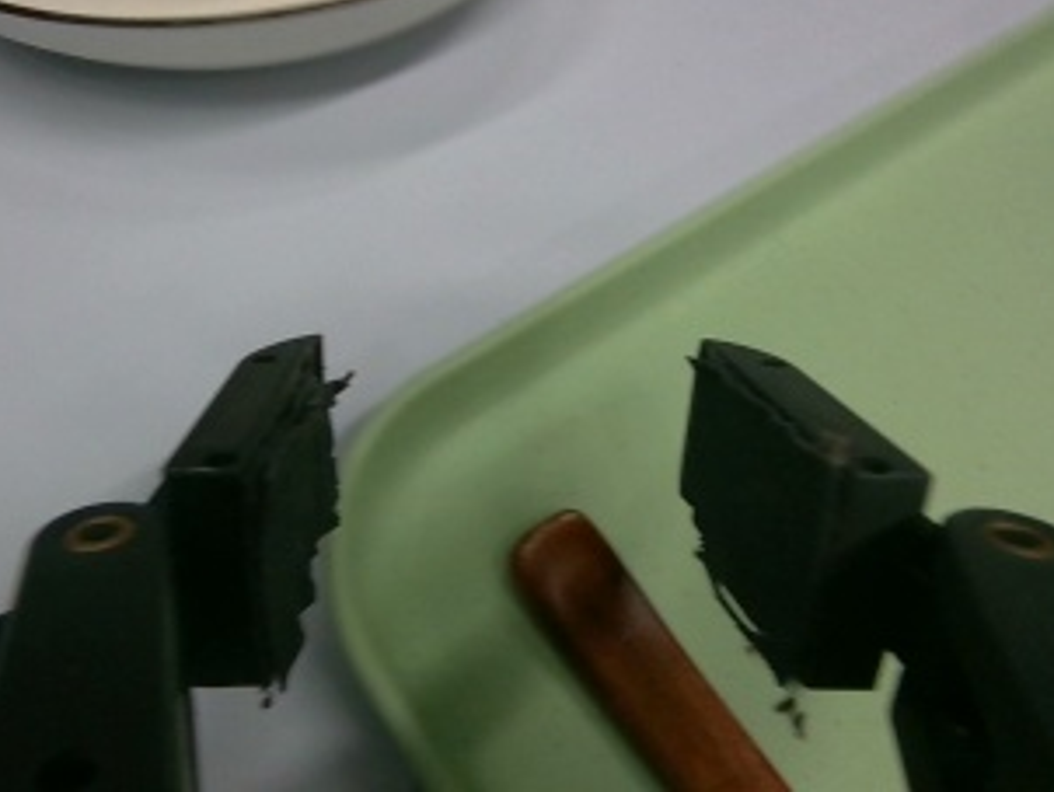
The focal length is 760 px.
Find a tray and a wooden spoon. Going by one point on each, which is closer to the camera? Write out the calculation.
Tray: pixel (958, 232), depth ≈ 16.2 cm
Wooden spoon: pixel (636, 650), depth ≈ 11.3 cm
Compare the depths: 11.3 < 16.2
Closer: wooden spoon
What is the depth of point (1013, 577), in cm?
6.2
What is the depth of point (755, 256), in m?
0.15
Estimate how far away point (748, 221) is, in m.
0.15
